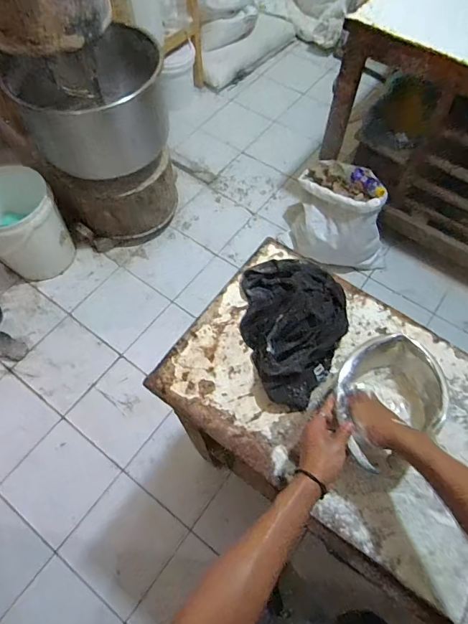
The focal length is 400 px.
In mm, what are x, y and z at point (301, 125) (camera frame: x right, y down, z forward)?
(357, -994, 2135)

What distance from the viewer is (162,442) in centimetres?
139.3

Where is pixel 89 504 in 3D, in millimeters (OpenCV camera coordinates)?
(-471, 627, 1307)

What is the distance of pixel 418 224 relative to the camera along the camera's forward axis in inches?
64.49

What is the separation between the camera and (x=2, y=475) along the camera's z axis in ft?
4.339

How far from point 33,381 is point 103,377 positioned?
0.255 meters

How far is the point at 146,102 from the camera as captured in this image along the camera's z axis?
142.8 centimetres

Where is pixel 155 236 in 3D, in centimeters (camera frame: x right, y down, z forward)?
(-34.5, -33.2, 176.1)

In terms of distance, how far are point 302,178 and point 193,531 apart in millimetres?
1342

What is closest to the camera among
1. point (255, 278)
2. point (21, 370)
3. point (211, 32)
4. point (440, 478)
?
point (440, 478)

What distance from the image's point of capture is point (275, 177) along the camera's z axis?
1973 mm

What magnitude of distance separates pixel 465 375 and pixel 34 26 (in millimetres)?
1365

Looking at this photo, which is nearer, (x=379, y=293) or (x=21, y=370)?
(x=21, y=370)

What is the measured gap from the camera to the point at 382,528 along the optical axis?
0.595 m

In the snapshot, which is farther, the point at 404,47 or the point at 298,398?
the point at 404,47

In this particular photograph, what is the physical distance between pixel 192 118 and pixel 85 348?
1.338 metres

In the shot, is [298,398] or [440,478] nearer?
[440,478]

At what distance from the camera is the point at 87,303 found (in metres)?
1.626

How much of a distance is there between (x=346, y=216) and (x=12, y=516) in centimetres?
152.0

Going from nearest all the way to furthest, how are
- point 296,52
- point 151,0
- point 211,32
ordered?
1. point 151,0
2. point 211,32
3. point 296,52

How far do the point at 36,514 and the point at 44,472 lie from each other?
126 millimetres

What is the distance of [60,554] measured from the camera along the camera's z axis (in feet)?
4.051

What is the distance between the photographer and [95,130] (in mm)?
1383
